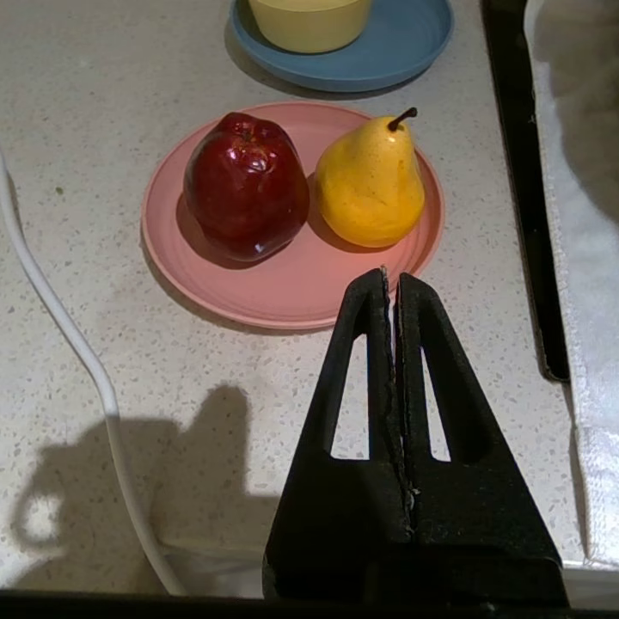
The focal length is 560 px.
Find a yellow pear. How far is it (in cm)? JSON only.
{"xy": [368, 174], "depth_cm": 31.1}
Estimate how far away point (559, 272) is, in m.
0.34
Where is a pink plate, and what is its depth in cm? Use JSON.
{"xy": [280, 293], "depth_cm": 33.2}
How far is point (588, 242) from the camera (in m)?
0.36
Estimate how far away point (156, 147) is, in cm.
39.7
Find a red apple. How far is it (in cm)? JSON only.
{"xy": [246, 190], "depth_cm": 28.8}
